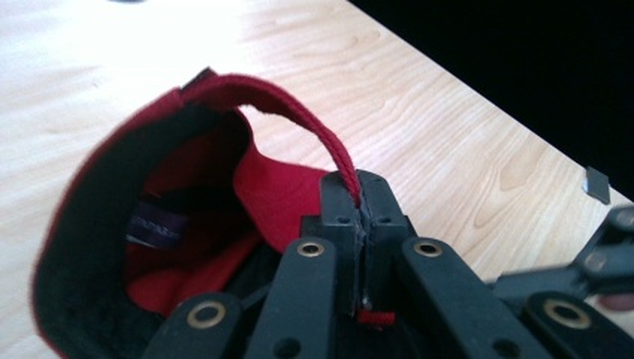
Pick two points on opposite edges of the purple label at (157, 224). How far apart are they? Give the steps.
Physical span ≈ 1.7 cm
Edge pixels: (150, 246), (162, 210)
Span in the image = √((162 - 150)² + (246 - 210)²) = 38 px
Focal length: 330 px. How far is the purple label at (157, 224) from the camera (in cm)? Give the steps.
Depth = focal length × physical span / span in the image = 330 × 1.7 / 38 = 14.8 cm
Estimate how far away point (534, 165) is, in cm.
31.0
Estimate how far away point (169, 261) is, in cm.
16.5
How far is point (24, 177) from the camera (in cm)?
17.8
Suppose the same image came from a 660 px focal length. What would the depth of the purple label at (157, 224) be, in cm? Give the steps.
Depth = focal length × physical span / span in the image = 660 × 1.7 / 38 = 29.5 cm
